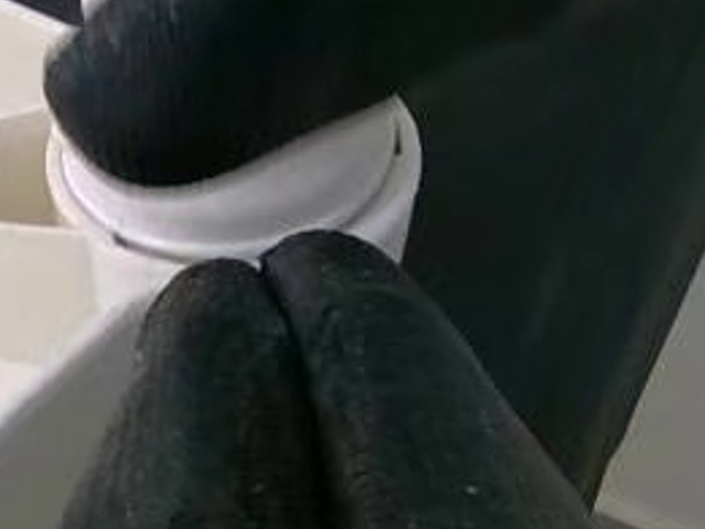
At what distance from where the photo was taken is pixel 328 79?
3.69 inches

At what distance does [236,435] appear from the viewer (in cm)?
6.9

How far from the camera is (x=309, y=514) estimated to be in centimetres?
6.6

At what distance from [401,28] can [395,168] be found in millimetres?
53

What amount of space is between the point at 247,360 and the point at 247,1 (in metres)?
0.03

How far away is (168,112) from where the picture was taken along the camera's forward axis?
0.297 ft

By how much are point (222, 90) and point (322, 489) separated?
3.6 centimetres

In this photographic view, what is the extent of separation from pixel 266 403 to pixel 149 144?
0.03 meters

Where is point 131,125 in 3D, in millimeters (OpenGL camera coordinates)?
(-19, 12, -92)

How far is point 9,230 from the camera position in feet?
0.51

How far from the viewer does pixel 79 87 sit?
0.09 meters

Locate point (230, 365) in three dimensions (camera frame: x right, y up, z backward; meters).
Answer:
(-0.008, -0.007, -0.075)

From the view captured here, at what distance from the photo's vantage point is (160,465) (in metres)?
0.07

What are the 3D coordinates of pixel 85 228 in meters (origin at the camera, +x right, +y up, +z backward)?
(-0.036, 0.005, -0.144)

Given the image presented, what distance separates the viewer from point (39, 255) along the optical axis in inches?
6.07

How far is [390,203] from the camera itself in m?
0.14
